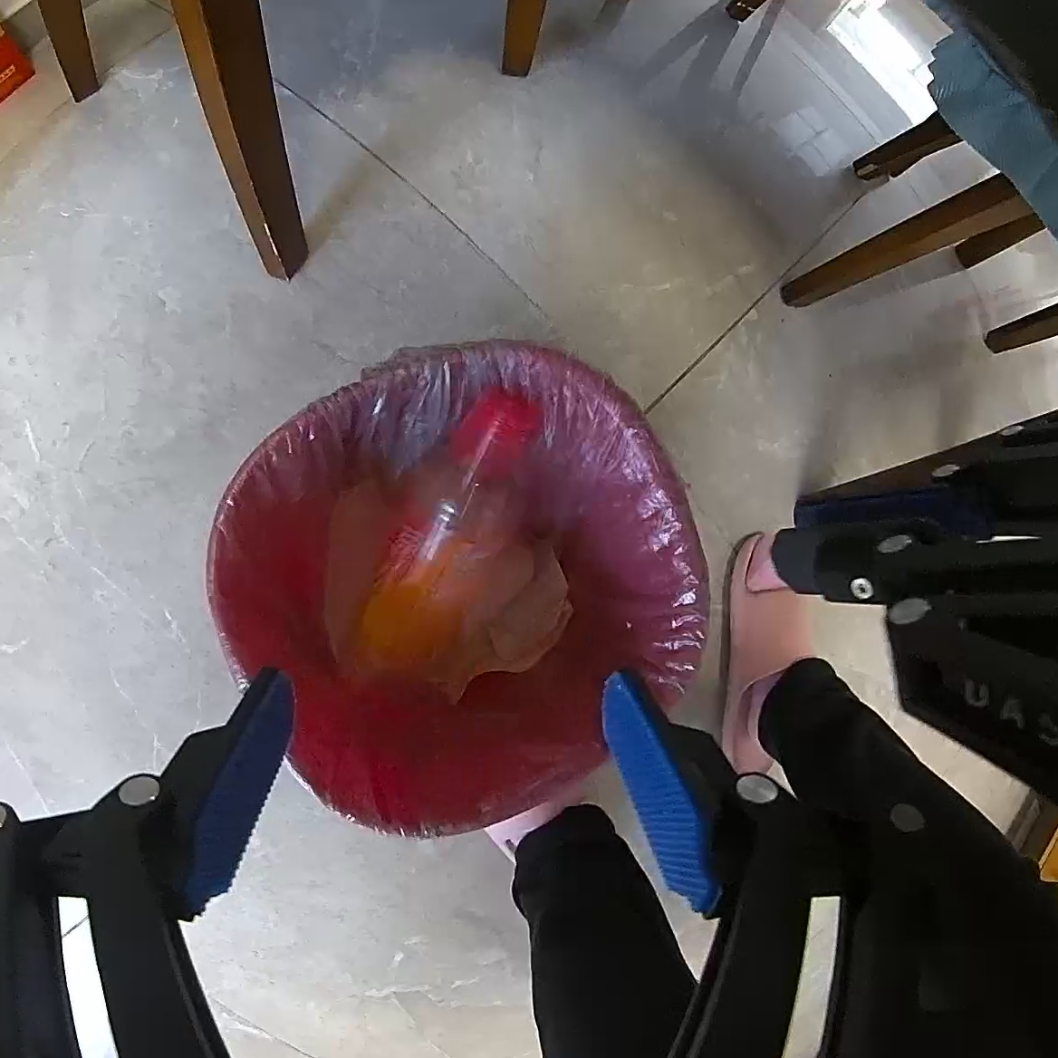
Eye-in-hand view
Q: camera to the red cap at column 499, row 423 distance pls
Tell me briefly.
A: Roughly 26.9cm.
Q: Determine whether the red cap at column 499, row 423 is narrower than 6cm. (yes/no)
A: Yes
